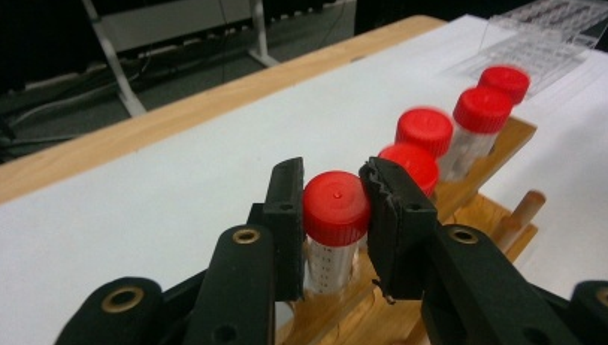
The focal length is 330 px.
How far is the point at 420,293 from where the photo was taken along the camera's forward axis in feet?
0.258

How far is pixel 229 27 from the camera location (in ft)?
7.017

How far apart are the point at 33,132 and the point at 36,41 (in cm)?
51.0

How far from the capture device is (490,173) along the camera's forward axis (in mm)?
175

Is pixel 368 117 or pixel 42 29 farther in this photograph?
pixel 42 29

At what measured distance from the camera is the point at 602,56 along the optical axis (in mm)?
459

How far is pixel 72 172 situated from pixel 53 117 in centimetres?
151.5

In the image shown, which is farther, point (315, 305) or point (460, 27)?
point (460, 27)

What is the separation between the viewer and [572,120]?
348 millimetres

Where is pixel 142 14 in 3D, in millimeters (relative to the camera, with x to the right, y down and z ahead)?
(-717, -703, 1438)

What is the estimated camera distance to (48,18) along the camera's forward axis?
1.573m

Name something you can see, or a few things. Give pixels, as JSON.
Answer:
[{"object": "clear plastic test tube", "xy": [333, 250]}]

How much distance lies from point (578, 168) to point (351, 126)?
0.699ft

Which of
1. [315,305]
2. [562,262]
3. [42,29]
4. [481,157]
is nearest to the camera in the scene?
[315,305]

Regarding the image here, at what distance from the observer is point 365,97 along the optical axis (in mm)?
391

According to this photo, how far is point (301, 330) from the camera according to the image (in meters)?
0.113

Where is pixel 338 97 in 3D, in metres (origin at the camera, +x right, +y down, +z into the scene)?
(0.041, -0.090, 0.392)

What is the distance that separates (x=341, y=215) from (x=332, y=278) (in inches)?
1.14
